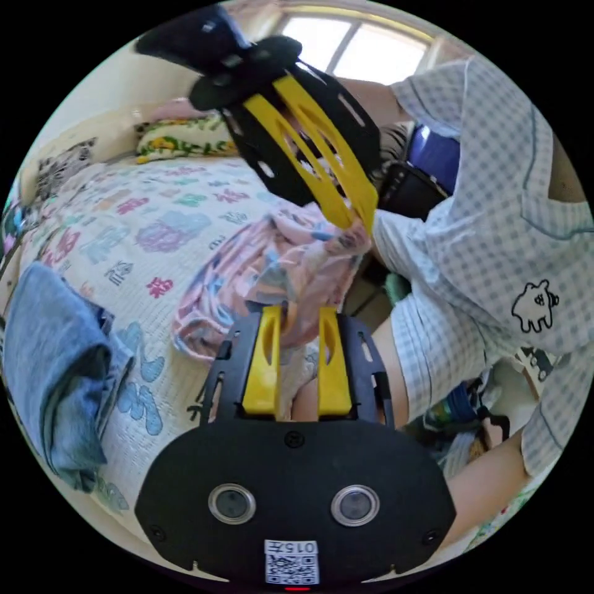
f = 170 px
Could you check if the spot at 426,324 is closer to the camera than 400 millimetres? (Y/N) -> Y
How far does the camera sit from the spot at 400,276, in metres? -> 0.527 metres
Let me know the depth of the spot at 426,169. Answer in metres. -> 0.603 metres
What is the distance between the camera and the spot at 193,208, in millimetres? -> 406 millimetres
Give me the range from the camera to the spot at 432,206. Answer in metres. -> 0.652 metres
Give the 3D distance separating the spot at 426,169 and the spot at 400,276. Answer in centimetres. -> 70.6 centimetres
